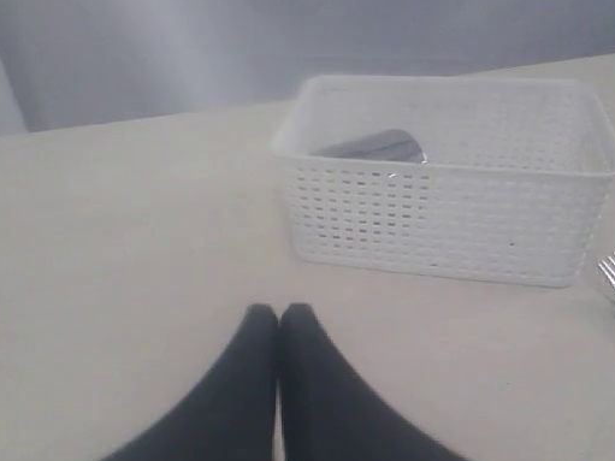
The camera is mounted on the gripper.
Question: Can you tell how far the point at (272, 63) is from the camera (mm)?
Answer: about 739 mm

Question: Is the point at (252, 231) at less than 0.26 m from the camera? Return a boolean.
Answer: false

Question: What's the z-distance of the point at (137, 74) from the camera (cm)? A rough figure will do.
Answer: about 70 cm

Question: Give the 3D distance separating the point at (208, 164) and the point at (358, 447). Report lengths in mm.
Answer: about 508 mm

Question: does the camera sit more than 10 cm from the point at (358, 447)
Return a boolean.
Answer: false

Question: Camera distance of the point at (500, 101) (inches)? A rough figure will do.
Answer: about 19 in

